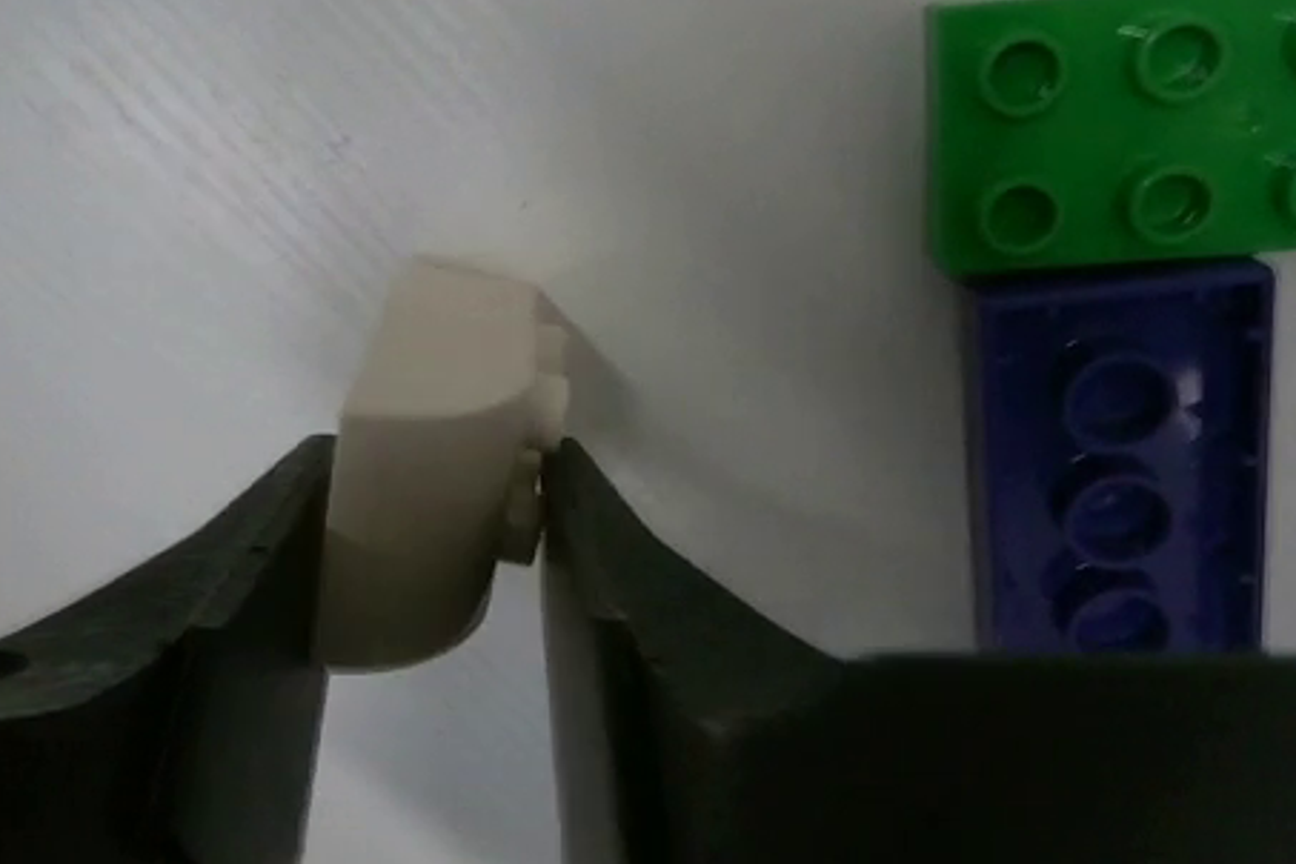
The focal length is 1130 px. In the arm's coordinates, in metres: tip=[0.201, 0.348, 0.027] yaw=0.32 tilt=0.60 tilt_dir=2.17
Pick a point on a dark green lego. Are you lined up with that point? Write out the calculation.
Dark green lego: at (1148, 127)
Going straight down, the gripper lands at: (439, 462)
Error right in the image ≈ 0.081 m
Error up in the image ≈ 0.046 m
Image right, in the arm's axes = (cos(yaw), sin(yaw)) = (cos(0.32), sin(0.32)) = (0.949, 0.315)
Image up, in the arm's axes = (-sin(yaw), cos(yaw)) = (-0.315, 0.949)
Move = error right * image right + error up * image up = 0.081 * (0.949, 0.315) + 0.046 * (-0.315, 0.949) = (0.062, 0.069) m
New position = tip + move = (0.201, 0.348) + (0.062, 0.069) = (0.263, 0.417) m
Distance to move = sqrt(0.062^2 + 0.069^2) = 0.093 m
Lined up (within 0.02 m)? 0.093 >= 0.02, so no
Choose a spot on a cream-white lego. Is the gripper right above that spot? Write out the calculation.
Cream-white lego: at (433, 464)
Going straight down, the gripper lands at: (439, 462)
Error right in the image ≈ 0.006 m
Error up in the image ≈ 0.013 m
Image right, in the arm's axes = (cos(yaw), sin(yaw)) = (cos(0.32), sin(0.32)) = (0.949, 0.315)
Image up, in the arm's axes = (-sin(yaw), cos(yaw)) = (-0.315, 0.949)
Move = error right * image right + error up * image up = 0.006 * (0.949, 0.315) + 0.013 * (-0.315, 0.949) = (0.002, 0.014) m
New position = tip + move = (0.201, 0.348) + (0.002, 0.014) = (0.203, 0.362) m
Distance to move = sqrt(0.002^2 + 0.014^2) = 0.014 m
Lined up (within 0.02 m)? 0.014 < 0.02, so yes
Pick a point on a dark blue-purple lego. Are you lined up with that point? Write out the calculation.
Dark blue-purple lego: at (1120, 467)
Going straight down, the gripper lands at: (439, 462)
Error right in the image ≈ 0.084 m
Error up in the image ≈ 0.005 m
Image right, in the arm's axes = (cos(yaw), sin(yaw)) = (cos(0.32), sin(0.32)) = (0.949, 0.315)
Image up, in the arm's axes = (-sin(yaw), cos(yaw)) = (-0.315, 0.949)
Move = error right * image right + error up * image up = 0.084 * (0.949, 0.315) + 0.005 * (-0.315, 0.949) = (0.078, 0.031) m
New position = tip + move = (0.201, 0.348) + (0.078, 0.031) = (0.279, 0.379) m
Distance to move = sqrt(0.078^2 + 0.031^2) = 0.084 m
Lined up (within 0.02 m)? 0.084 >= 0.02, so no
